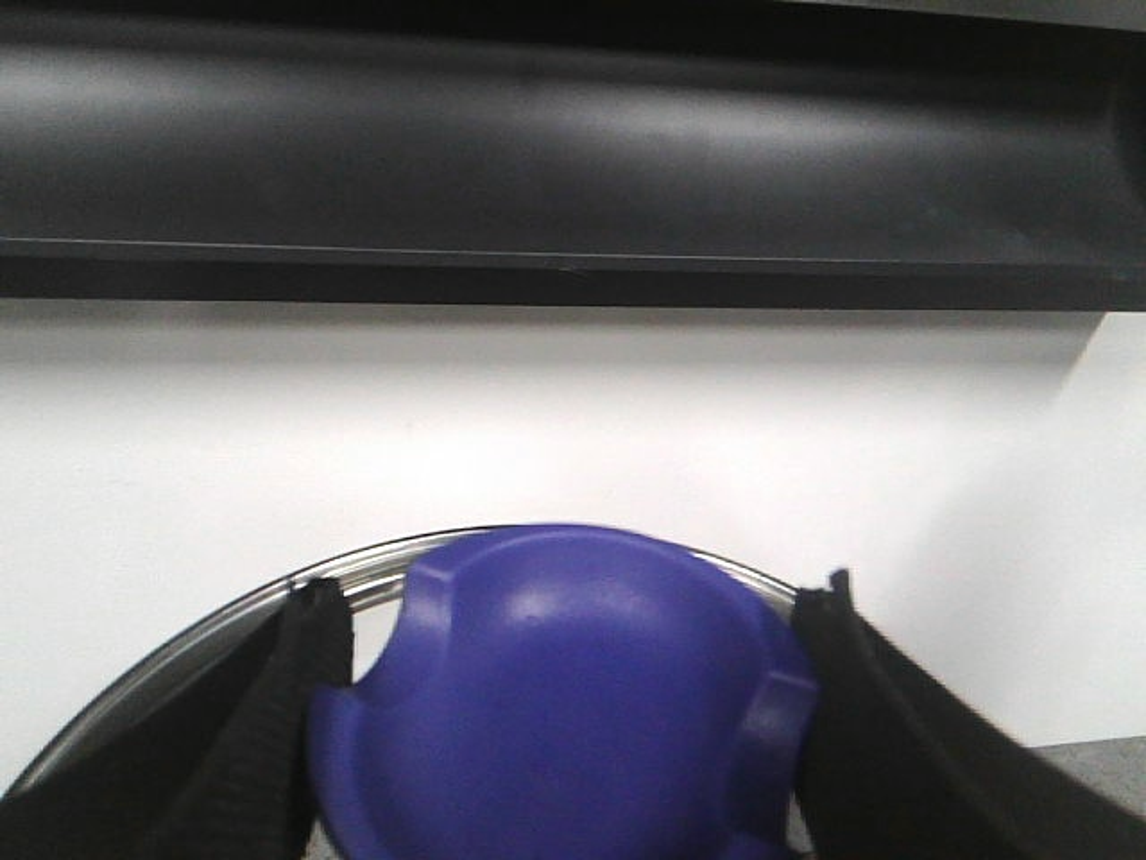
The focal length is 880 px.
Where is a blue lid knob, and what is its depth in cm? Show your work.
Pixel: (579, 694)
Opposite edges: (319, 692), (813, 692)
Size in the image = 813 - 319 = 494 px
Physical size ≈ 5.7 cm
Distance = focal length · physical size / size in the image = 880 · 5.7 / 494 = 10.2 cm
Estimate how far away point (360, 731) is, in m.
0.10
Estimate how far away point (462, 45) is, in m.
0.35
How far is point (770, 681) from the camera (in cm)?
10.6
